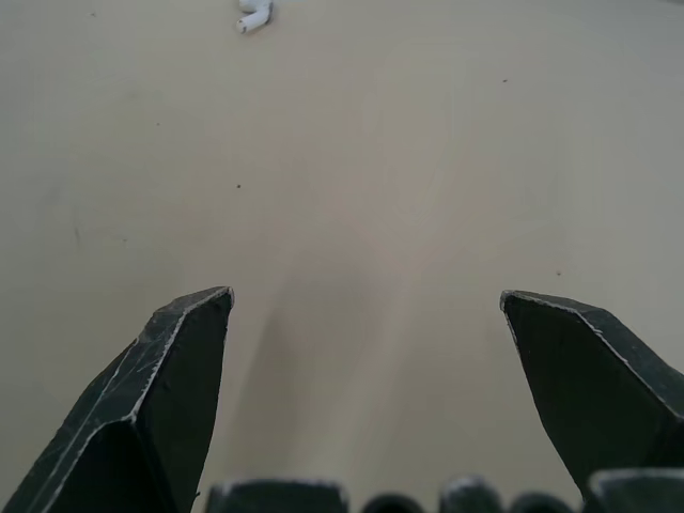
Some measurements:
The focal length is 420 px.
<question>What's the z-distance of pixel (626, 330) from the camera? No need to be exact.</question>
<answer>around 3 in</answer>
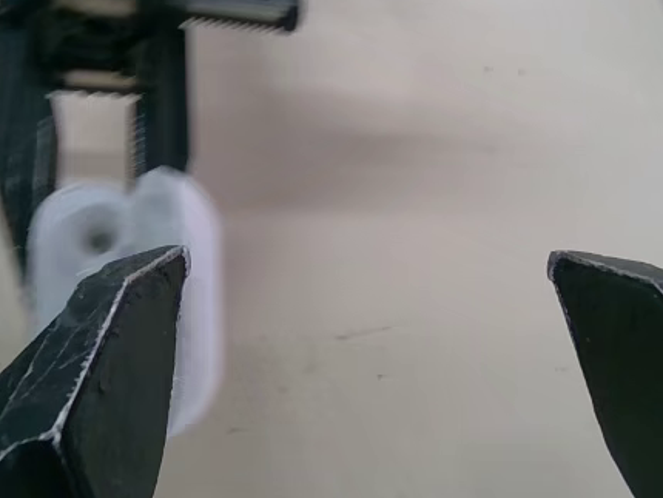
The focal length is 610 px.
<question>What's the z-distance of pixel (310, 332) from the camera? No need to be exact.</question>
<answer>around 8 in</answer>
